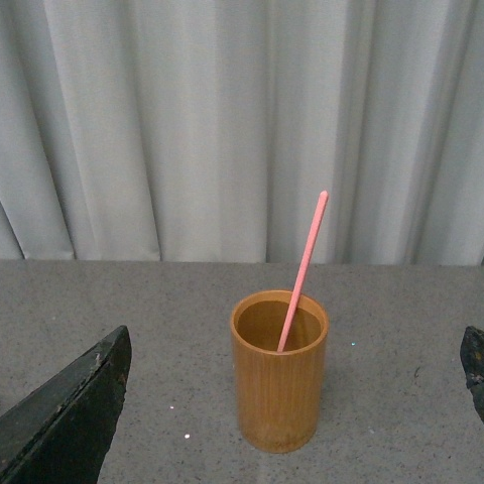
Is the holder at (277,378) more than 4.6 centimetres in width? (yes/no)
Answer:
Yes
The holder at (277,378) — real length in cm? No need to be exact. Use a full sentence.
Answer:
From one end to the other, the holder at (277,378) is roughly 15 centimetres.
What is the direct line distance between the chopstick at (303,270) and the holder at (277,378) in cm? No need to be exact. Use a full sentence.
Answer:
Measured point to point, the chopstick at (303,270) and the holder at (277,378) are 9 centimetres apart.
What distance separates the holder at (277,378) from the camera in cm? No need to be exact. Use a full sentence.
Answer:
The distance between the camera and the holder at (277,378) comes out to 32 centimetres.
